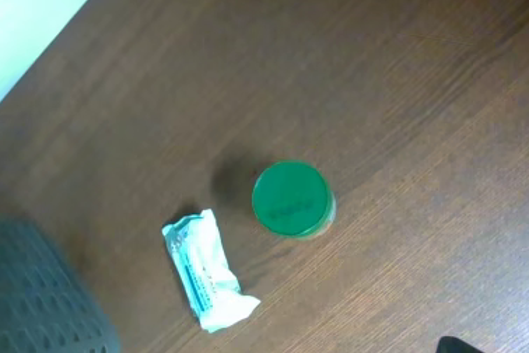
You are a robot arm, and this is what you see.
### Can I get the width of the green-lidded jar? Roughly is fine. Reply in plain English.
From the image, the width of the green-lidded jar is estimated at 7 centimetres.

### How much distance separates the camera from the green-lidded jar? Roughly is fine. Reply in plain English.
The estimated depth of the green-lidded jar from the camera is 39 centimetres.

